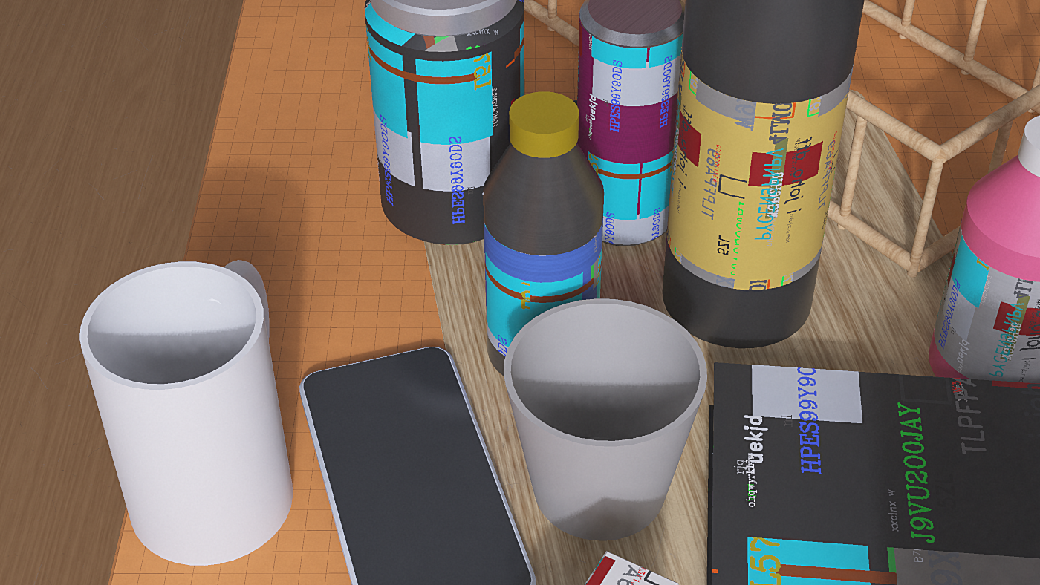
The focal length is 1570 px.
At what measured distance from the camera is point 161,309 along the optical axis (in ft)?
2.19

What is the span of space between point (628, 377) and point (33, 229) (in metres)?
1.36

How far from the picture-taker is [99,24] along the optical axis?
221.2 cm

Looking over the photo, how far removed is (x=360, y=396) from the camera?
2.430ft

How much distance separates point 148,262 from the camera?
185.4 cm

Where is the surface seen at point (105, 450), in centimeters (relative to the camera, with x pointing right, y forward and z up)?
(-43.5, 164.4, -16.5)

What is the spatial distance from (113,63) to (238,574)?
159.0cm

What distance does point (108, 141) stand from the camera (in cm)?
202.1

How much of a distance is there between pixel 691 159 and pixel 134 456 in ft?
0.91

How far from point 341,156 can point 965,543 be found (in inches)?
16.21

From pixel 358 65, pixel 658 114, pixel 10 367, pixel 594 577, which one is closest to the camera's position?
pixel 594 577

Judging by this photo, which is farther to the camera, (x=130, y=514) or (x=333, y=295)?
(x=333, y=295)

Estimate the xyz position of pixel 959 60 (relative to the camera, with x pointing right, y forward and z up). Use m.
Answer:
(0.262, 0.934, 0.138)

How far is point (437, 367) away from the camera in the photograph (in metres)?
0.75

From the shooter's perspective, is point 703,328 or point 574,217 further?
point 703,328

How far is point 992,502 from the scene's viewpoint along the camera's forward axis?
66.5cm

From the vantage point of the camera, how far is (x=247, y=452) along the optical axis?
2.124 ft
